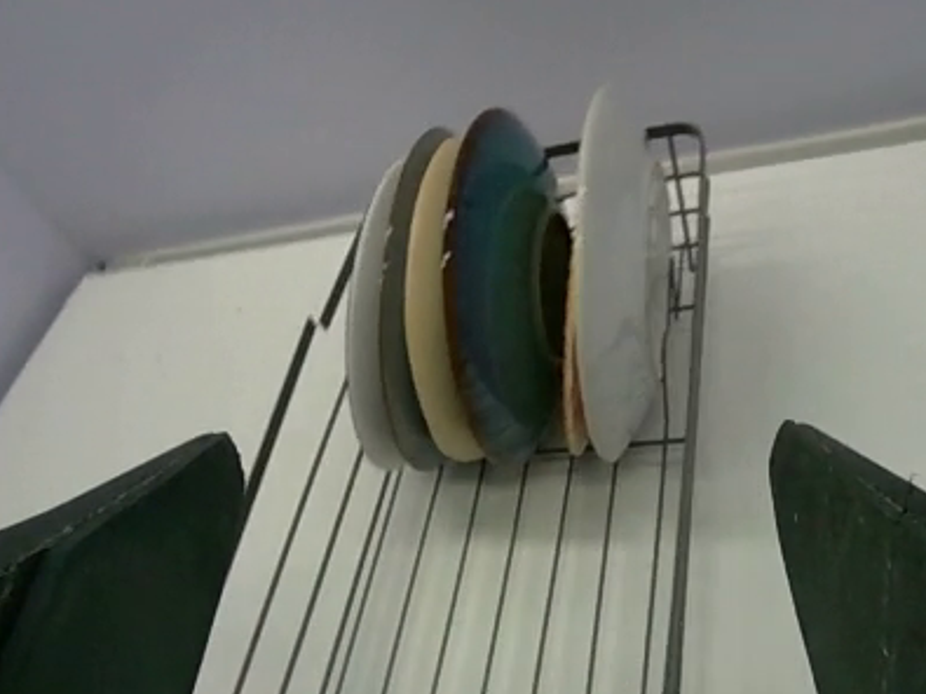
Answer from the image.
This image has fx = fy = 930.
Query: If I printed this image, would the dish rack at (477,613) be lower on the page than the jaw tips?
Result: yes
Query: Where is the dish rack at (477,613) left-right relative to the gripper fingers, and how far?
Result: 2.8 centimetres left
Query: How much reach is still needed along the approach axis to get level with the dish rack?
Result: around 13.9 centimetres
